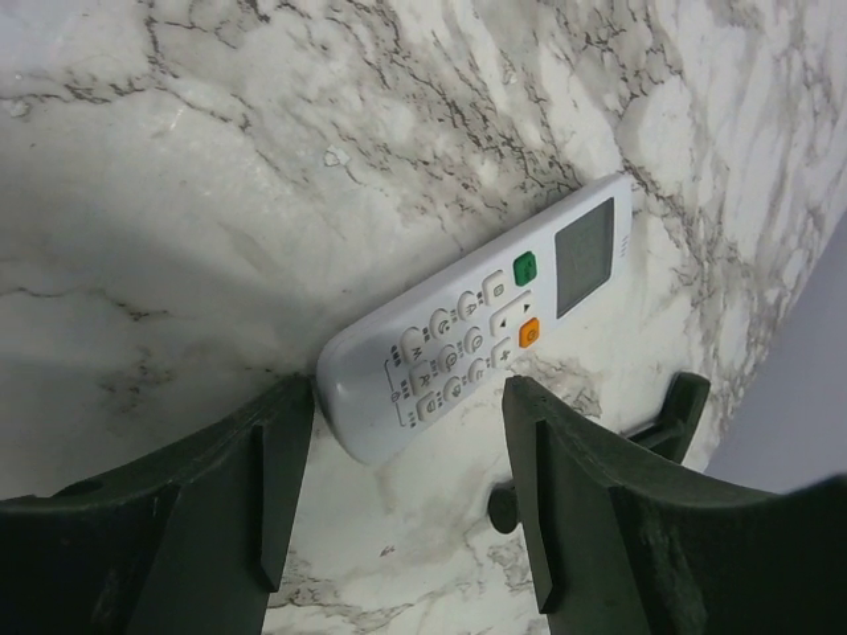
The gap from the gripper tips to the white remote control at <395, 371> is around 6 mm.
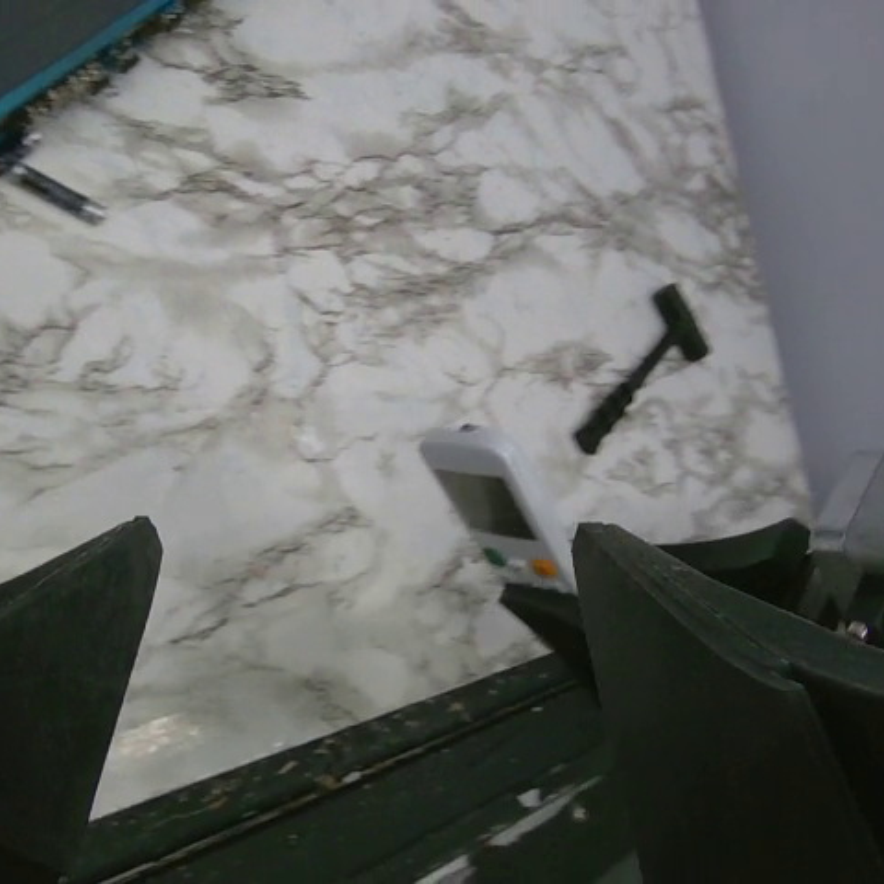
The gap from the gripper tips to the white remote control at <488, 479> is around 138 mm.
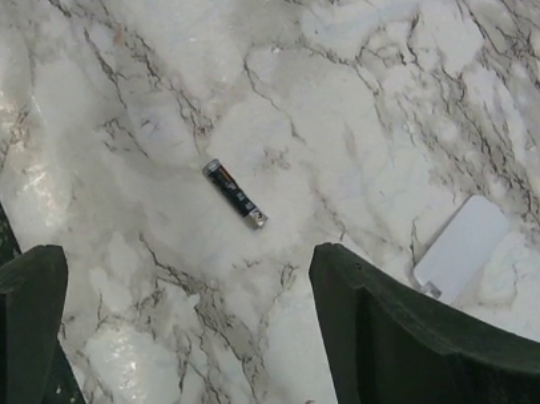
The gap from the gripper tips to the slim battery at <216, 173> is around 125 mm.
